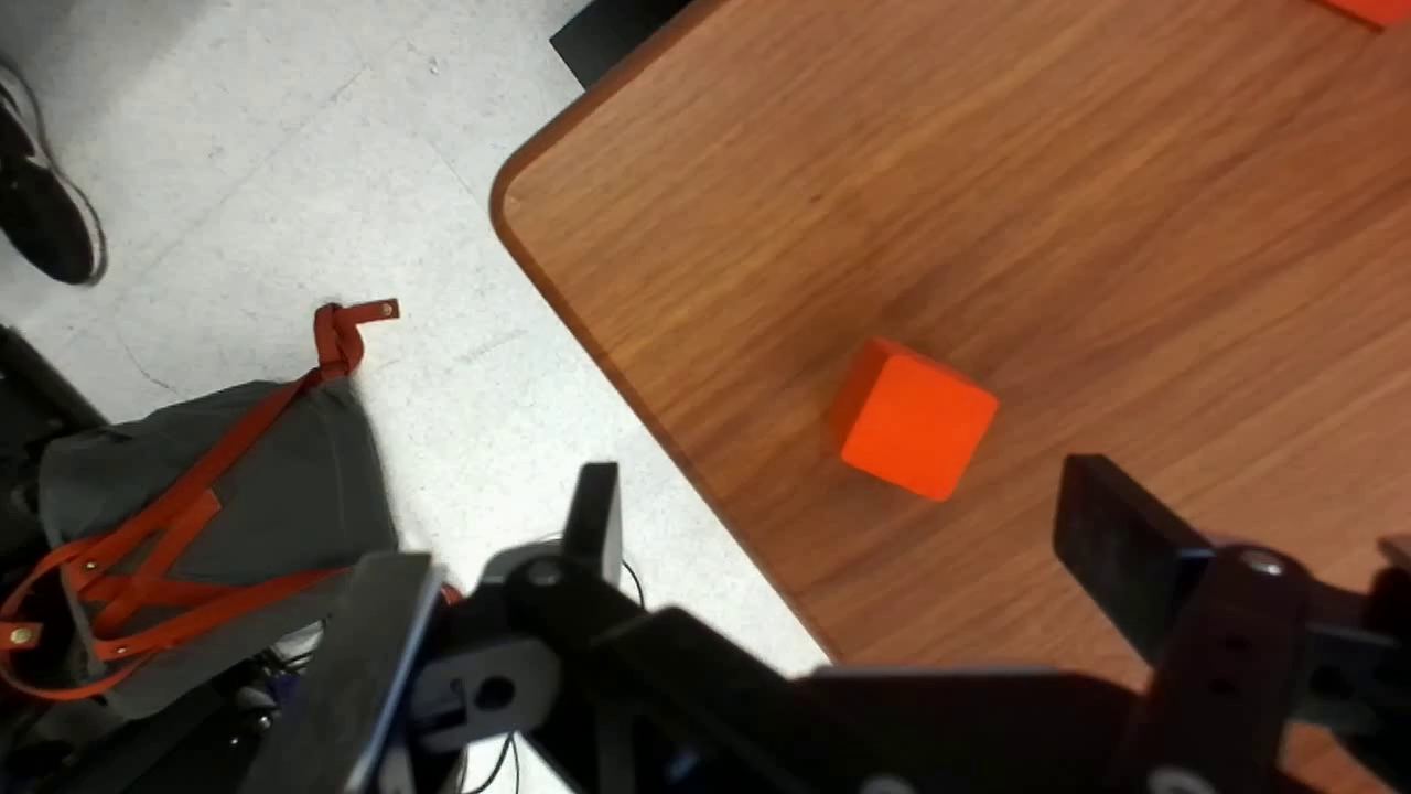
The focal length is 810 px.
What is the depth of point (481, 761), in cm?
114.6
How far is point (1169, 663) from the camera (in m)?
0.09
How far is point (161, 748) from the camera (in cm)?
94.0
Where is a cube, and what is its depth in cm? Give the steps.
Pixel: (922, 429)
Edge pixels: (879, 478), (936, 363)
Span in the image = sqrt((936 - 879)^2 + (478 - 363)^2) = 128 px
Actual span: about 3.1 cm
Distance from the camera = focal length * actual span / span in the image = 810 * 3.1 / 128 = 19.6 cm
